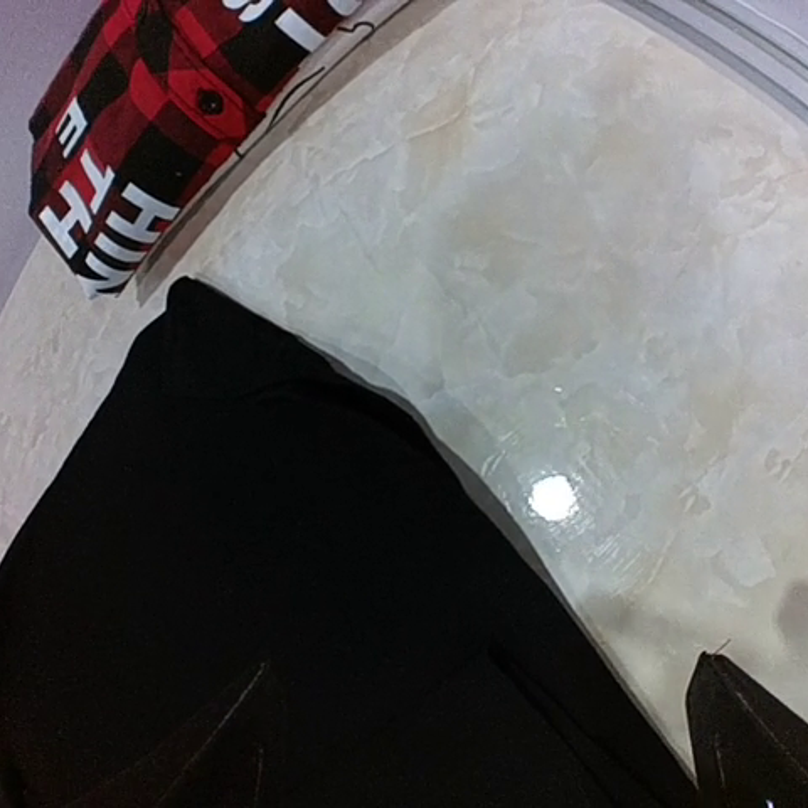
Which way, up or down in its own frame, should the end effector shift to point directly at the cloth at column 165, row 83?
up
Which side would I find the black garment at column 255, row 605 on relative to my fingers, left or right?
left
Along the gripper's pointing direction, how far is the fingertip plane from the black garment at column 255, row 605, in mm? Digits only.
104
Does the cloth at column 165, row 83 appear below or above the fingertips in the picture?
above
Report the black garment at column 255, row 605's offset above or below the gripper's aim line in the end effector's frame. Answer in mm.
85 down
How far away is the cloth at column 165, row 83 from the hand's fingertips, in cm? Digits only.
29.0
